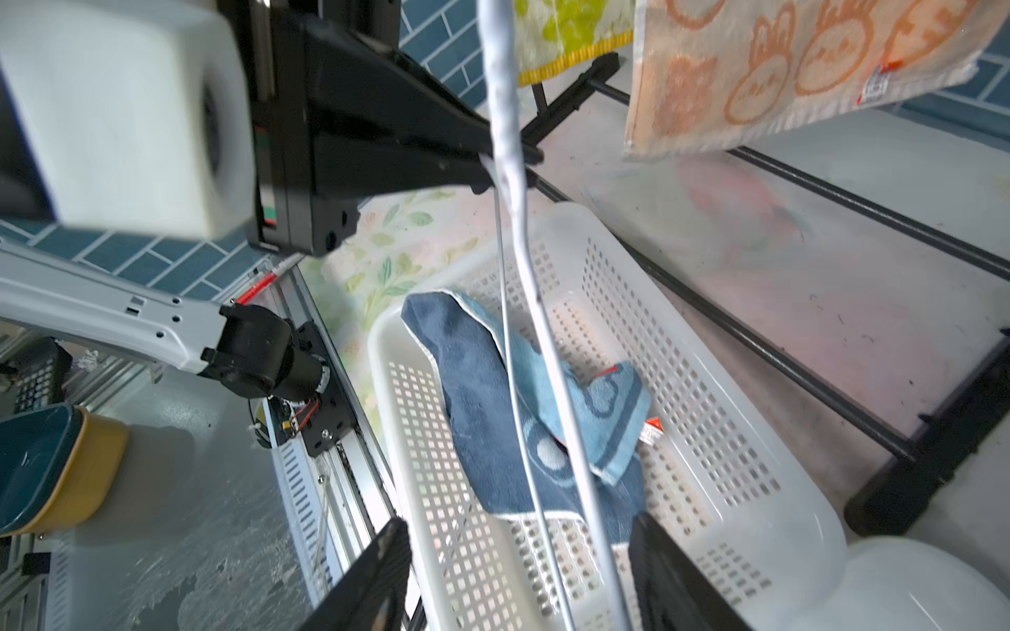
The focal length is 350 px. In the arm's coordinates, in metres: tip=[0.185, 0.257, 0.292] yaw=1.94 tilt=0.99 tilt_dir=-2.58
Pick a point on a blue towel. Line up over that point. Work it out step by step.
Blue towel: pixel (457, 338)
Going straight down, the gripper lands at: (596, 535)
Offset right in the image ≈ -0.111 m
Offset up in the image ≈ 0.157 m
Image right, in the arm's axes = (cos(yaw), sin(yaw)) = (cos(1.94), sin(1.94)) = (-0.361, 0.933)
Image up, in the arm's axes = (-sin(yaw), cos(yaw)) = (-0.933, -0.361)
Move = offset right × image right + offset up × image up = -0.111 × (-0.361, 0.933) + 0.157 × (-0.933, -0.361) = (-0.106, -0.160) m
Target = tip + move = (0.185, 0.257) + (-0.106, -0.160) = (0.079, 0.097) m
Length of the move = √((-0.106)² + (-0.160)²) = 0.192 m
Lined up already (within 0.02 m)? 0.192 ≥ 0.02, so no
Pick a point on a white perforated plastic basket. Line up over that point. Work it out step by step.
White perforated plastic basket: pixel (734, 500)
Going straight down, the gripper lands at: (596, 535)
Offset right in the image ≈ 0.115 m
Offset up in the image ≈ 0.024 m
Image right, in the arm's axes = (cos(yaw), sin(yaw)) = (cos(1.94), sin(1.94)) = (-0.361, 0.933)
Image up, in the arm's axes = (-sin(yaw), cos(yaw)) = (-0.933, -0.361)
Move = offset right × image right + offset up × image up = 0.115 × (-0.361, 0.933) + 0.024 × (-0.933, -0.361) = (-0.064, 0.099) m
Target = tip + move = (0.185, 0.257) + (-0.064, 0.099) = (0.121, 0.356) m
Length of the move = √((-0.064)² + 0.099²) = 0.118 m
Lined up already (within 0.02 m)? 0.118 ≥ 0.02, so no
